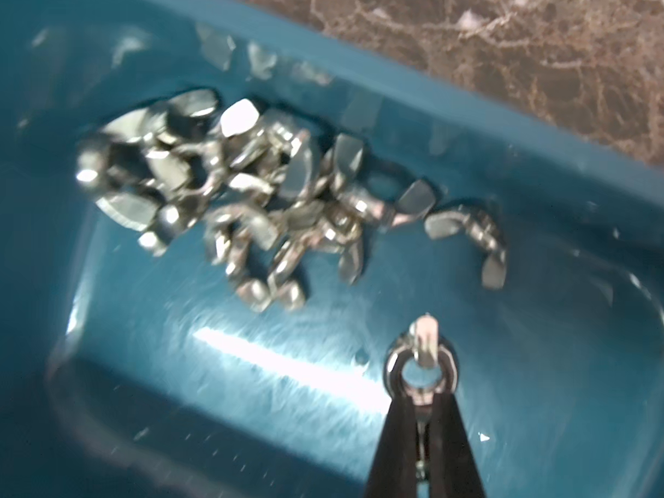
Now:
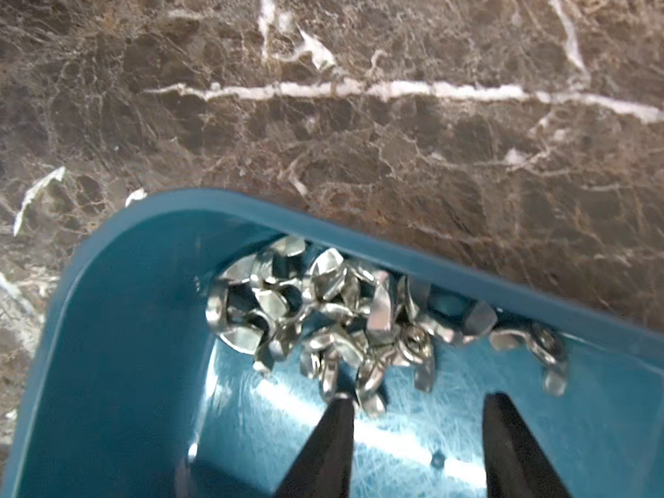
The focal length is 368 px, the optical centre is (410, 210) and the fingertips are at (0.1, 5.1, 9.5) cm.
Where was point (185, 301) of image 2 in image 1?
[58, 163]
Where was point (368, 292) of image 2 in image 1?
[287, 158]
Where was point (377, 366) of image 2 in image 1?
[293, 247]
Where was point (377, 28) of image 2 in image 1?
out of view
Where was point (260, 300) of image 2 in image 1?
[153, 164]
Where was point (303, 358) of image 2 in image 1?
[207, 238]
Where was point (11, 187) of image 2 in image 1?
out of view
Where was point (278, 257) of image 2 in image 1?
[177, 114]
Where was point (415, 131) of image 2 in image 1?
out of view
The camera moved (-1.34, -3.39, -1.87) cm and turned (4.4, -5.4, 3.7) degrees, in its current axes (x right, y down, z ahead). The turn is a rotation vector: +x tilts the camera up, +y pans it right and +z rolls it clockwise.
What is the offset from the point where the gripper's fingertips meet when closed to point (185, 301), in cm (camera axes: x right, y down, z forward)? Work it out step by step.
In image 1: (58, 163)
Lens distortion: small, but non-square pixels can throw off triangulation
Depth by eye: about 13.9 cm
Right of the camera: about -8.5 cm
Down from the camera: about 3.2 cm
Offset = (right, down, depth) - fingertips = (-8.5, 3.2, 13.9) - (0.1, 5.1, 9.5) = (-8.6, -1.9, 4.4) cm
If I closed now, would that point be between the fingertips? no
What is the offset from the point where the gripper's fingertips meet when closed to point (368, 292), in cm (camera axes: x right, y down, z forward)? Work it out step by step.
In image 1: (287, 158)
Lens distortion: small, but non-square pixels can throw off triangulation
Depth by eye: about 14.6 cm
Right of the camera: about -1.7 cm
Down from the camera: about 3.0 cm
Offset = (right, down, depth) - fingertips = (-1.7, 3.0, 14.6) - (0.1, 5.1, 9.5) = (-1.8, -2.1, 5.1) cm
If I closed now, would that point be between the fingertips? no
